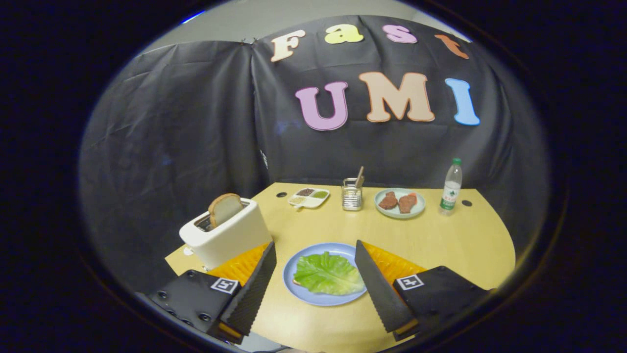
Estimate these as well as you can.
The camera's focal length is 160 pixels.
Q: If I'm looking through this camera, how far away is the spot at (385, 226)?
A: 18.9 in
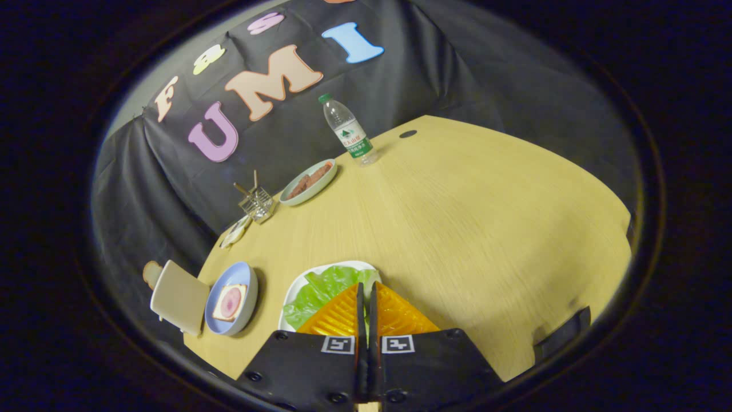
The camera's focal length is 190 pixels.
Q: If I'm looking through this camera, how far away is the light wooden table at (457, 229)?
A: 7.7 in
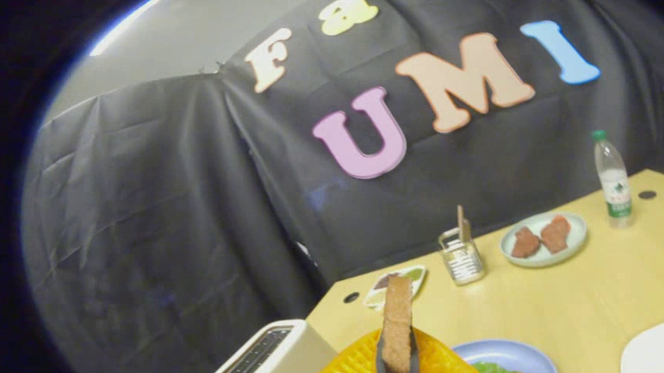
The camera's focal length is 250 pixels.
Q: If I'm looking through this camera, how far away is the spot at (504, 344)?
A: 8.0 in
